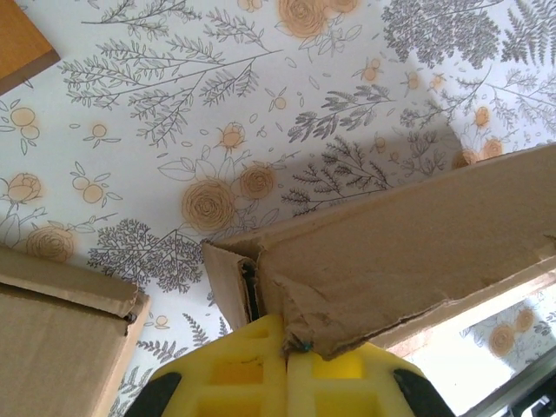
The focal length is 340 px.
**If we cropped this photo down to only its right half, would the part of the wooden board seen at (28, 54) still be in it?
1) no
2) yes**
1

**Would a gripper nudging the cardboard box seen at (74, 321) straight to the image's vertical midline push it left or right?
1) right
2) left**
1

